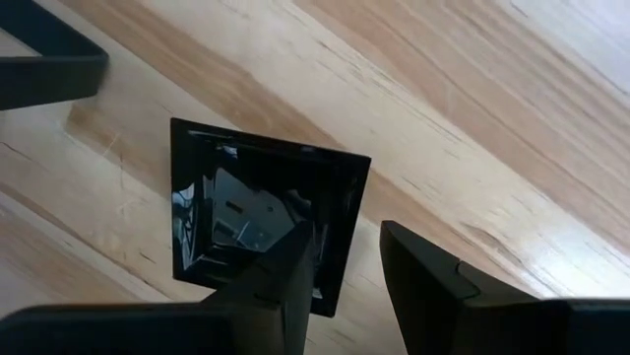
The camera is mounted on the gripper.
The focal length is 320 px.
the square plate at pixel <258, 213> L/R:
Left.
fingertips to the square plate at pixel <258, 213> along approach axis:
0.012 meters.
